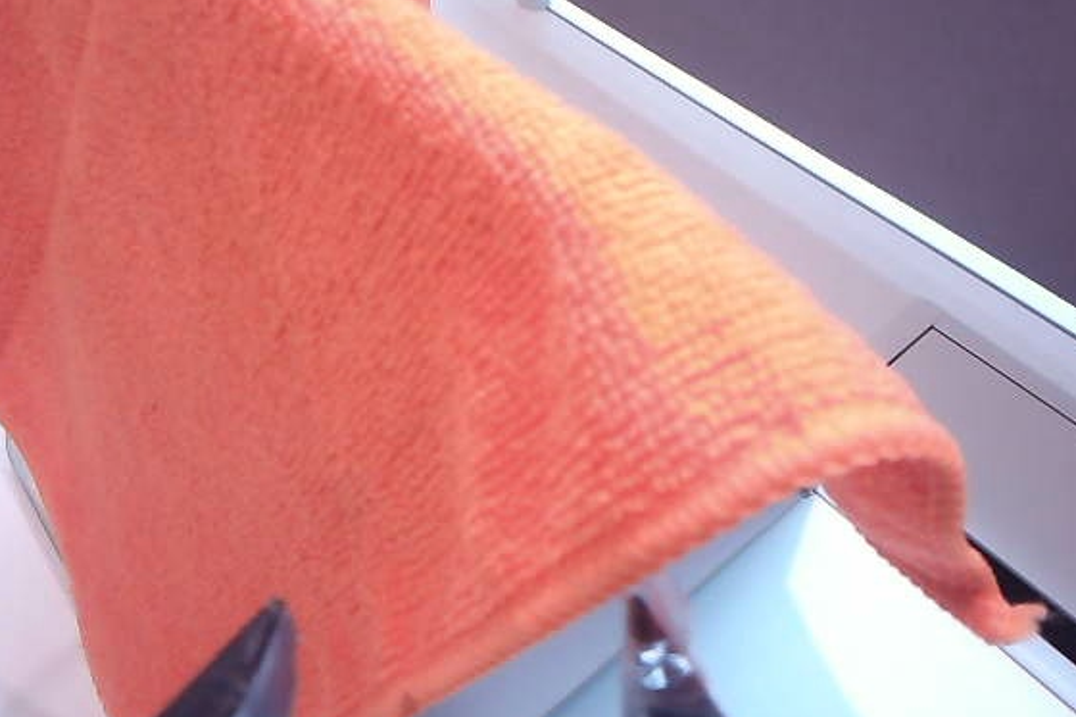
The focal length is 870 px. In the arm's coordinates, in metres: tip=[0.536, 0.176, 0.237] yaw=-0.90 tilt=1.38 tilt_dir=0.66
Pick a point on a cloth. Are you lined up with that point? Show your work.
Cloth: at (306, 296)
Spot straight below the gripper: (463, 692)
Gap right in the picture ≈ -0.031 m
Gap up in the picture ≈ 0.056 m
Picture right, in the arm's axes = (cos(yaw), sin(yaw)) = (cos(-0.90), sin(-0.90)) = (0.622, -0.783)
Picture up, in the arm's axes = (-sin(yaw), cos(yaw)) = (0.783, 0.622)
Move = gap right × picture right + gap up × picture up = -0.031 × (0.622, -0.783) + 0.056 × (0.783, 0.622) = (0.025, 0.059) m
New position = tip + move = (0.536, 0.176) + (0.025, 0.059) = (0.561, 0.235) m
Length of the move = √(0.025² + 0.059²) = 0.064 m
Lined up (within 0.02 m)? 0.064 ≥ 0.02, so no
